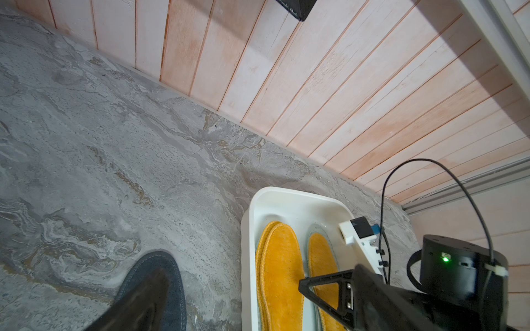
Measured along the approach axis, the fingertips are short of the yellow insole seen at <321, 260> by 17 cm.
Centering the tool tip on the yellow insole seen at <321, 260> calls for a sideways translation of 11 cm to the right.
